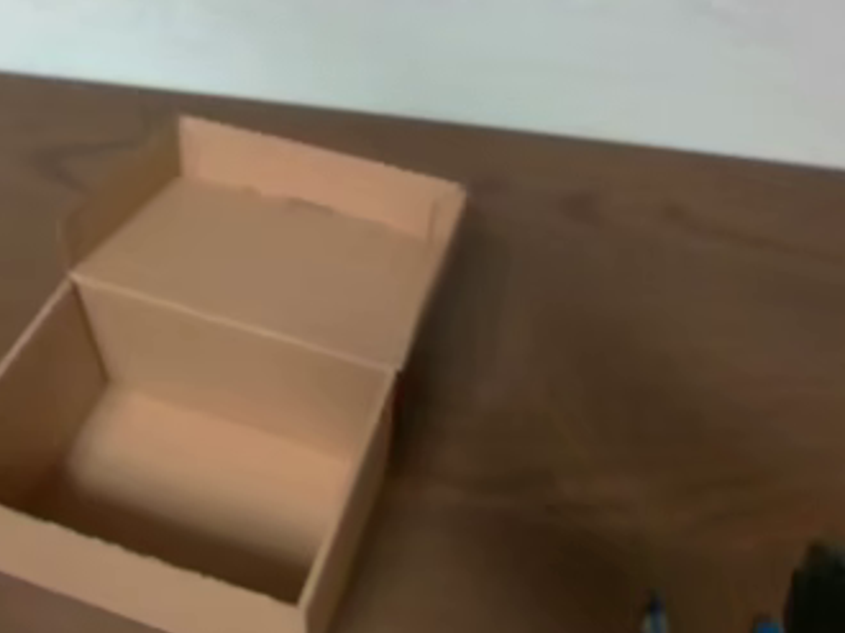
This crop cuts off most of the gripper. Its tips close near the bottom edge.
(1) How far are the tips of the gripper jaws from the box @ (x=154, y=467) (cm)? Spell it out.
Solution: forty-three centimetres
